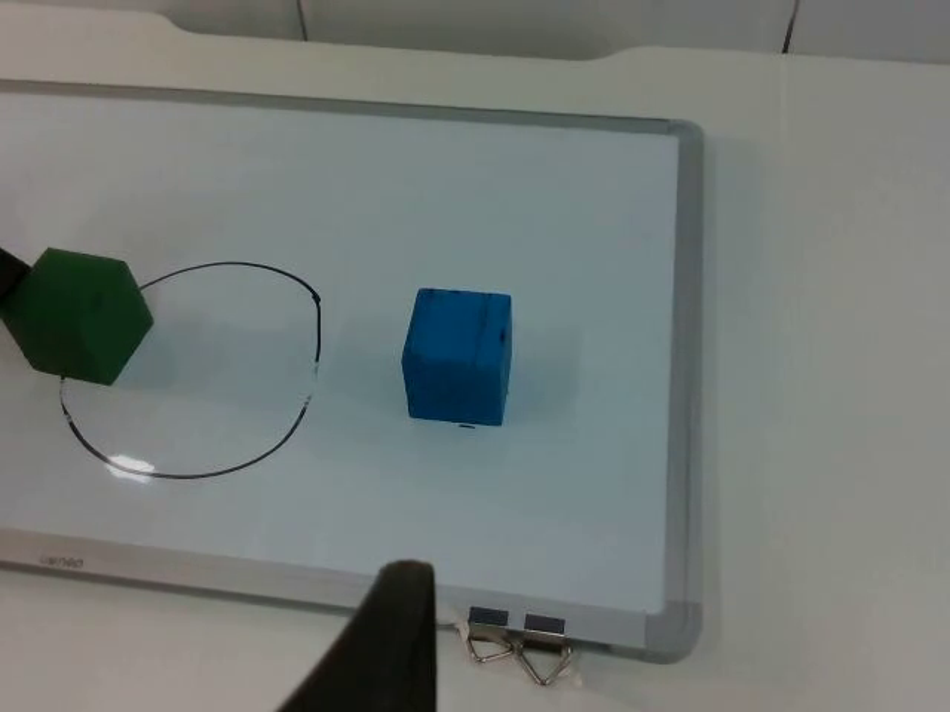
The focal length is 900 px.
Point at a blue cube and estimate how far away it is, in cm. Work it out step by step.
Location: (459, 358)
Endpoints: (452, 422), (462, 291)
Size in pixels = √((462 - 452)² + (422 - 291)²) = 131 px
Real size ≈ 6.7 cm
Depth = focal length × real size / size in pixels = 900 × 6.7 / 131 = 46.0 cm
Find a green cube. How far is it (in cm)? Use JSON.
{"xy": [77, 316], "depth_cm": 45.9}
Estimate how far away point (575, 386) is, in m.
0.487
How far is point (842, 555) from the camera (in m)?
0.421
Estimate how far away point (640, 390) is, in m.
0.483
